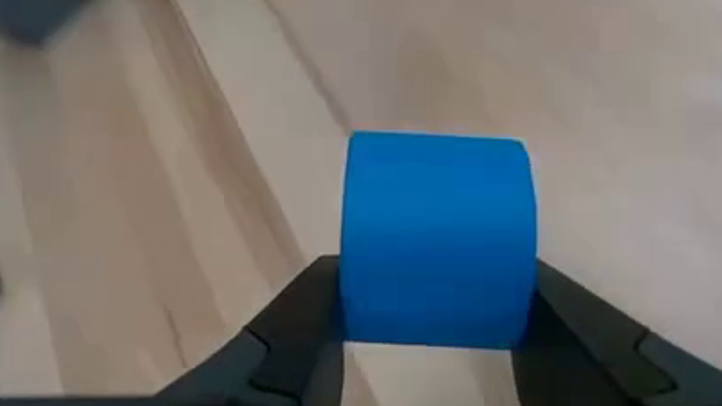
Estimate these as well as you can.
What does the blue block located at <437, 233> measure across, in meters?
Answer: 0.029 metres
